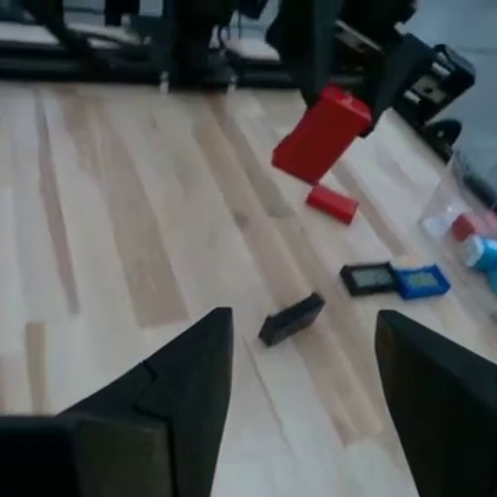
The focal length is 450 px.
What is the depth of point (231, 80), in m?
0.699
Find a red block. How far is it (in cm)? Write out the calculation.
Pixel: (336, 119)
Endpoints: (292, 173), (353, 98)
Span in the image = √((353 - 292)² + (173 - 98)²) = 97 px
True span ≈ 6.1 cm
Depth = focal length × true span / span in the image = 450 × 6.1 / 97 = 28.3 cm
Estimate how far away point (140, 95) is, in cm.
63.8
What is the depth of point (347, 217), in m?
0.556
